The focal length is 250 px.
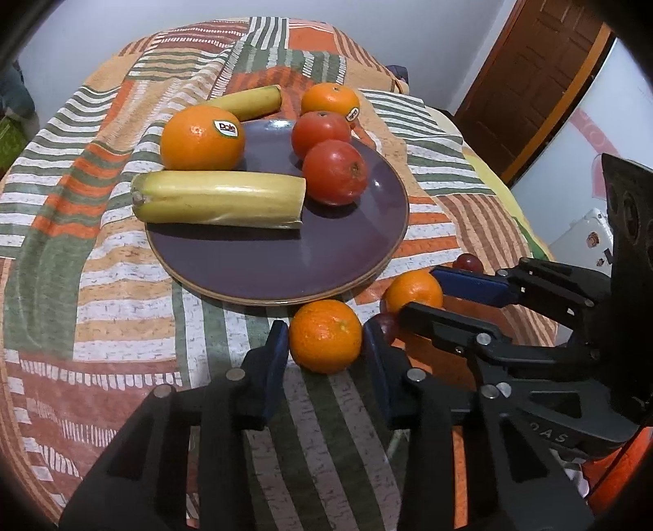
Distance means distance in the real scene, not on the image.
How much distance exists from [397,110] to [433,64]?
1.70 m

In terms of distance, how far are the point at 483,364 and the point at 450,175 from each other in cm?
24.3

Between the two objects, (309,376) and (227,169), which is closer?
(309,376)

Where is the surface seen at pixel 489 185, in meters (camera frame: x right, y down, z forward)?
(0.240, -0.115, 0.301)

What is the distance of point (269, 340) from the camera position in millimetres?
101

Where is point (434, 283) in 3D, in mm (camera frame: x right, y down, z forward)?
(61, 11, 133)

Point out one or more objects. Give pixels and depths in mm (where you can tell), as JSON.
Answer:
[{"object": "stickered orange", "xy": [332, 100], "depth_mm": 215}, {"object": "wooden door", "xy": [531, 82]}, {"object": "purple plate", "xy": [286, 262], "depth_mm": 150}, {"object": "small orange", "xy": [325, 336], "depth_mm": 108}, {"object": "banana", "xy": [220, 198], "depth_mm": 127}]

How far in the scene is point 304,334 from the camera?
11.0 centimetres

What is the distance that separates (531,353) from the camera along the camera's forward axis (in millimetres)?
72

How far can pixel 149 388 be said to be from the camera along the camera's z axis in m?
0.10

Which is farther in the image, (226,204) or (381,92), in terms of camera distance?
(381,92)

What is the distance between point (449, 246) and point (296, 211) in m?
0.13

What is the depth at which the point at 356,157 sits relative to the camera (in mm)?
154

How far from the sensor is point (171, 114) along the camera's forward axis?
7.39 inches

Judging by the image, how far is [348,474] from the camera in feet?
0.27

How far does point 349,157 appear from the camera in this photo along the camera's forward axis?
15.1 cm

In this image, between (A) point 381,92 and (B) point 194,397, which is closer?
(B) point 194,397

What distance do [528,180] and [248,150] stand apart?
132.5cm
